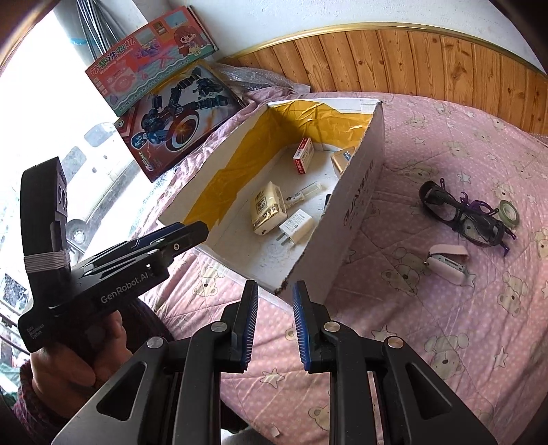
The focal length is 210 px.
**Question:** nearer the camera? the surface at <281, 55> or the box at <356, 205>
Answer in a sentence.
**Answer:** The nearer to the camera, of the surface at <281, 55> and the box at <356, 205>, is the box at <356, 205>.

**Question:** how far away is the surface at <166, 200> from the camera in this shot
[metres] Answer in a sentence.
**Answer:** The camera sees the surface at <166, 200> at a depth of 0.540 metres.

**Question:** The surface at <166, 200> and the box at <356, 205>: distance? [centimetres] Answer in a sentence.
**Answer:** As the crow flies, the surface at <166, 200> to the box at <356, 205> is 51.2 centimetres.

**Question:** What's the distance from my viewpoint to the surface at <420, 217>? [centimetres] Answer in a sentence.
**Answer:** Relative to the camera, the surface at <420, 217> sits at a depth of 24.5 centimetres.

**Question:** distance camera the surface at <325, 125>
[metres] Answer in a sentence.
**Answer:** In this image, the depth of the surface at <325, 125> is roughly 0.341 metres.

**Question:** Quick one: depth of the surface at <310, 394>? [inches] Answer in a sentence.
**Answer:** Looking through the camera, the surface at <310, 394> is about 7.1 inches away.

